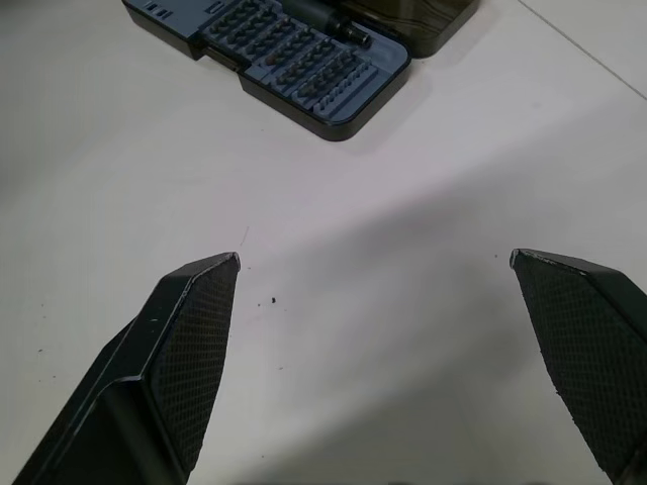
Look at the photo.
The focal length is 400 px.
Out of the spot at pixel (x=630, y=305) and the case @ (x=303, y=65), which one is the farther away?
Answer: case @ (x=303, y=65)
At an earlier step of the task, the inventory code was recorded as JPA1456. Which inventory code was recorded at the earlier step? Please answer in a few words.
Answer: The code JPA1456
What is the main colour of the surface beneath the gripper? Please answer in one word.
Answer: White
please estimate depth for the spot at pixel (x=628, y=313)
I need it in inches. Just the number.
Answer: 2.6
So how far away from us is the spot at pixel (x=309, y=207) in this picture (inches)? Just the number.
Answer: 8.1
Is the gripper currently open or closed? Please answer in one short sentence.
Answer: The gripper is open.
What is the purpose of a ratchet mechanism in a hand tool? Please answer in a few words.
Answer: Allowing turning force in one direction only
I want to know how far the spot at pixel (x=227, y=37) is from the camera. I need it in inches. Just the number.
Answer: 9.8
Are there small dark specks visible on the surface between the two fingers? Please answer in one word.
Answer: Yes
